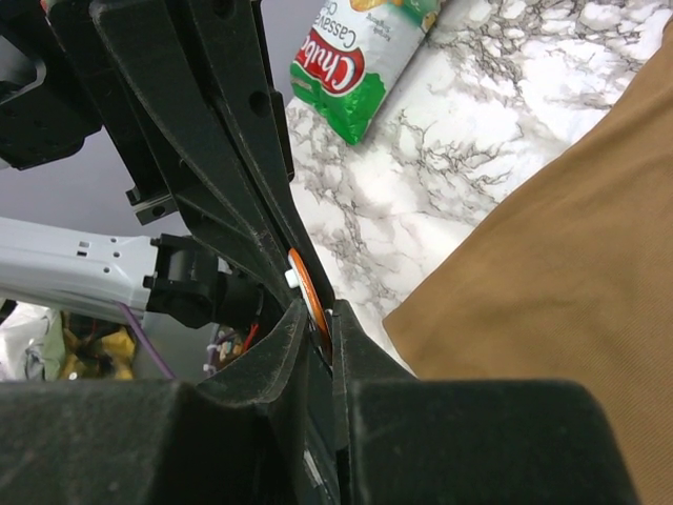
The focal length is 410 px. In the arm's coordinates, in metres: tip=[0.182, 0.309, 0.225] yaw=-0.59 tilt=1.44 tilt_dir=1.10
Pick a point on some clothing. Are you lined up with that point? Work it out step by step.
Clothing: pixel (557, 289)
Spot straight below the gripper: (322, 309)
Error right in the image: about 0.038 m
Error up in the image: about 0.066 m
Image right, in the arm's axes = (cos(yaw), sin(yaw)) = (cos(-0.59), sin(-0.59)) = (0.831, -0.556)
Image up, in the arm's axes = (-sin(yaw), cos(yaw)) = (0.556, 0.831)
Move = error right * image right + error up * image up = 0.038 * (0.831, -0.556) + 0.066 * (0.556, 0.831) = (0.068, 0.034) m
Goal = tip + move = (0.182, 0.309) + (0.068, 0.034) = (0.250, 0.343) m
Length of the move = sqrt(0.068^2 + 0.034^2) = 0.076 m
Lined up (within 0.02 m)? 0.076 >= 0.02, so no
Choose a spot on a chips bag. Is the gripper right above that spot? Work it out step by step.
Chips bag: pixel (361, 42)
Spot straight below the gripper: (322, 309)
Error right in the image: about -0.066 m (as if seen from straight overhead; perspective puts the point's pixel right of the landing spot)
Error up in the image: about 0.368 m
Image right, in the arm's axes = (cos(yaw), sin(yaw)) = (cos(-0.59), sin(-0.59)) = (0.831, -0.556)
Image up, in the arm's axes = (-sin(yaw), cos(yaw)) = (0.556, 0.831)
Move = error right * image right + error up * image up = -0.066 * (0.831, -0.556) + 0.368 * (0.556, 0.831) = (0.150, 0.343) m
Goal = tip + move = (0.182, 0.309) + (0.150, 0.343) = (0.332, 0.652) m
Length of the move = sqrt(0.150^2 + 0.343^2) = 0.374 m
Lined up (within 0.02 m)? 0.374 >= 0.02, so no
